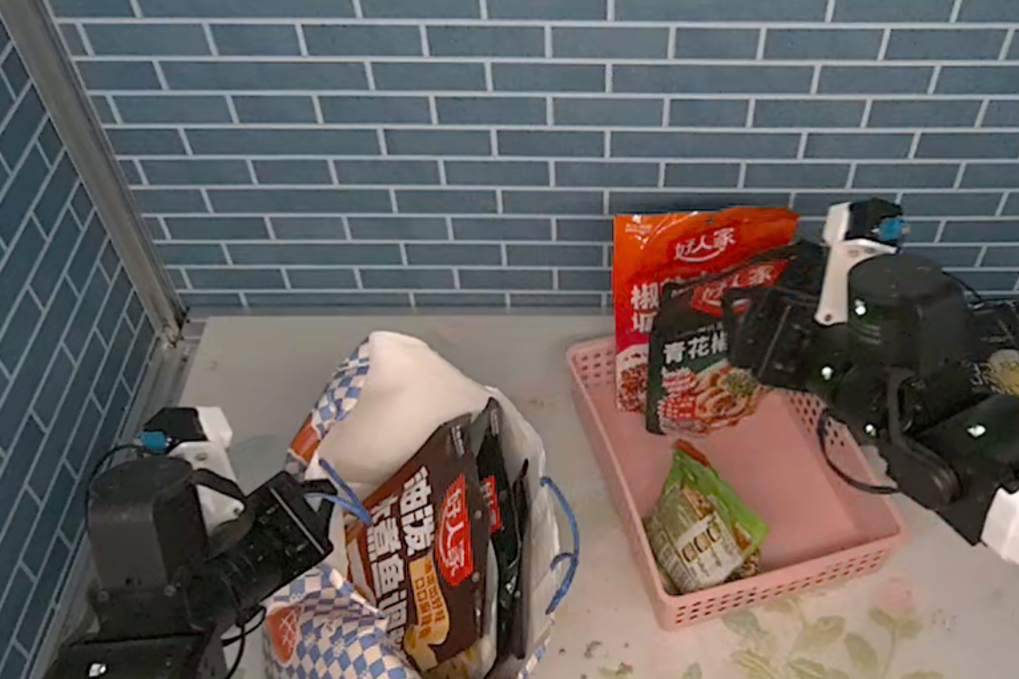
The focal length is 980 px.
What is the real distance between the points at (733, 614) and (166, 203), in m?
0.79
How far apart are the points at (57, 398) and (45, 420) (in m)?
0.04
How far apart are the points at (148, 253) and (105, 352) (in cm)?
12.9
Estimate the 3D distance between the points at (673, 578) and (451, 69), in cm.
56.9
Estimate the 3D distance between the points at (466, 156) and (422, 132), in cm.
5.5
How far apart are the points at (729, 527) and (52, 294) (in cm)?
73.6
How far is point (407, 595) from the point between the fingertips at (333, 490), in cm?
12.6
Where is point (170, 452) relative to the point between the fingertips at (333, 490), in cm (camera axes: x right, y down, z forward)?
-8.3, -3.6, -10.2
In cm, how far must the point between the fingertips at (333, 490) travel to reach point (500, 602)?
15.9
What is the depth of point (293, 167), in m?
1.11
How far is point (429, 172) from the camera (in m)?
1.11
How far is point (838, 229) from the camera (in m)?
0.70
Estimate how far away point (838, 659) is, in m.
0.95
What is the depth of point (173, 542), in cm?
57.2
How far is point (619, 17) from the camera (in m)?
0.97
